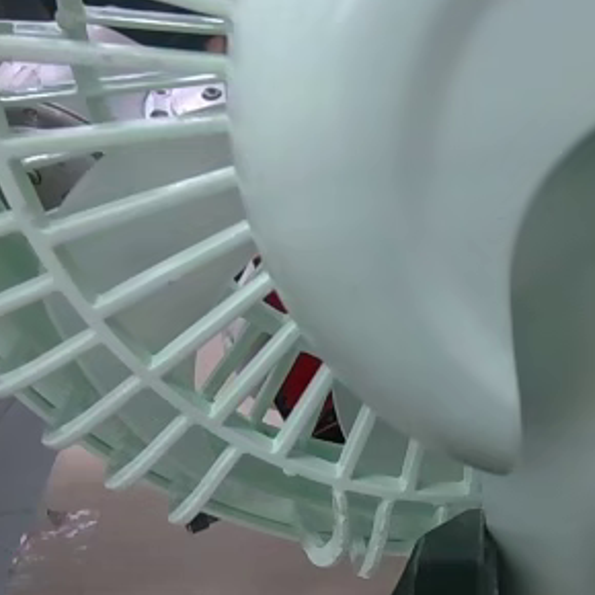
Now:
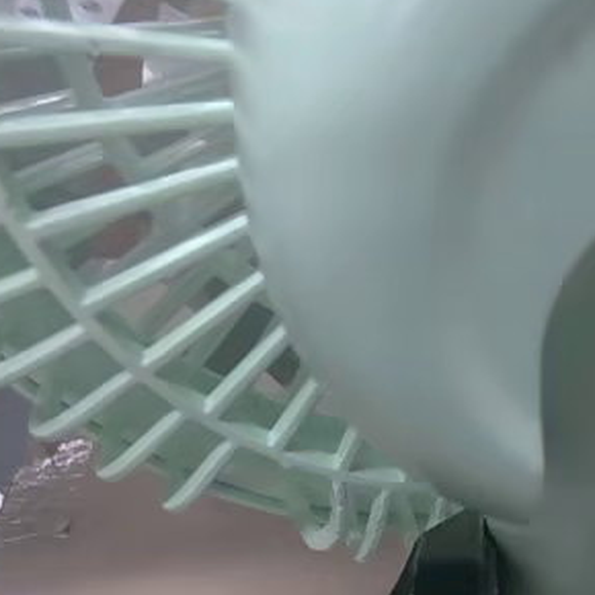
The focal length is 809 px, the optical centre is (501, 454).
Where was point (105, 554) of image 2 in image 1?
out of view
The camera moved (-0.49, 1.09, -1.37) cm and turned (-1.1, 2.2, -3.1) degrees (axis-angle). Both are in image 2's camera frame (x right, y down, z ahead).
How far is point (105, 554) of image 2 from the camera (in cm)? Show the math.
Same point in image 1: out of view, so can't triangulate
Estimated depth ~ 25.4 cm
